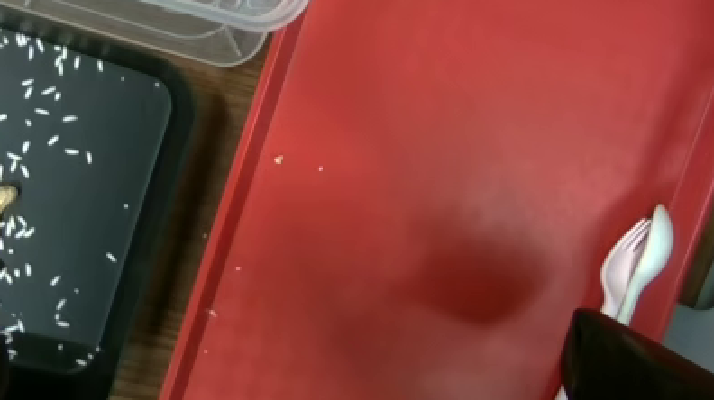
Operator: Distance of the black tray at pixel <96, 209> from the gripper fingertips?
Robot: 22.8 centimetres.
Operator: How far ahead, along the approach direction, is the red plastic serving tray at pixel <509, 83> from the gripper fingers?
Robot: 25.1 centimetres.
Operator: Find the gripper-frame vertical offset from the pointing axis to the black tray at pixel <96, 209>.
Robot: Down by 9.6 centimetres.
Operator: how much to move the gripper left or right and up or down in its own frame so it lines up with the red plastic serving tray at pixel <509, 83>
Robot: Right by 13.3 centimetres / down by 5.3 centimetres.
